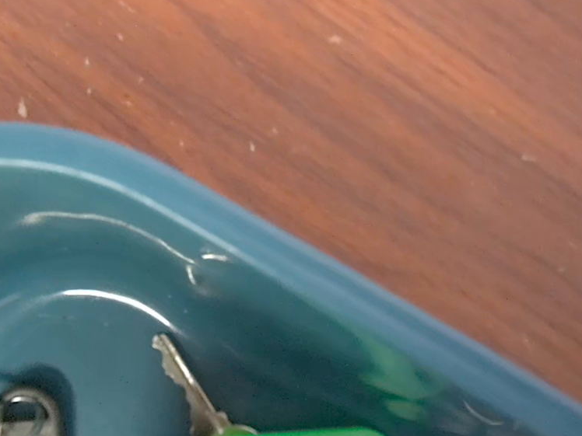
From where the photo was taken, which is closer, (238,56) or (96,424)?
(96,424)

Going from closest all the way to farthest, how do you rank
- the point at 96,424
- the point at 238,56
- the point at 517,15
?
1. the point at 96,424
2. the point at 238,56
3. the point at 517,15

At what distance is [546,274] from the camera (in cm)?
15.6

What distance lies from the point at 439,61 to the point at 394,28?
15mm

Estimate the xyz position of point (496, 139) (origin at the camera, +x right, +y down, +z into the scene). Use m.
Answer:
(0.052, -0.019, 0.160)

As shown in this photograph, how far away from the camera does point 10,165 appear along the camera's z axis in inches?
2.53

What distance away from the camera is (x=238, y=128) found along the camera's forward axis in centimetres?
14.4

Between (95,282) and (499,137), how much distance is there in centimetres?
11.4

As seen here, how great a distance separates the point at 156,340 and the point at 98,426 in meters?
0.024

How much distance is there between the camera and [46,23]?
13.6 cm

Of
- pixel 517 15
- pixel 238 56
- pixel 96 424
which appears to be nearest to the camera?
pixel 96 424

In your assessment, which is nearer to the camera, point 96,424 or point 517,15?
point 96,424

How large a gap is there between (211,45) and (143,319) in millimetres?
73

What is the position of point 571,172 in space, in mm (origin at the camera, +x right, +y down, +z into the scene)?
(71, -11, 164)

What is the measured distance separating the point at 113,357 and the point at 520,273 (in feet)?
0.352

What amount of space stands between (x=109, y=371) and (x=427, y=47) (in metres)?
0.119

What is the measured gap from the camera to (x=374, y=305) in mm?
81

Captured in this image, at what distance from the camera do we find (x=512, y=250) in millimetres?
155

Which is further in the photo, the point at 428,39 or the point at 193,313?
the point at 428,39

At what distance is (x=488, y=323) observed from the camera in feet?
0.490

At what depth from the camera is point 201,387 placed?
125 mm

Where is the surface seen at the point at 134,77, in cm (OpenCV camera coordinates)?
(-4.3, -3.6, 14.0)

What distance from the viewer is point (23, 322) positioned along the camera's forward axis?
11.5cm
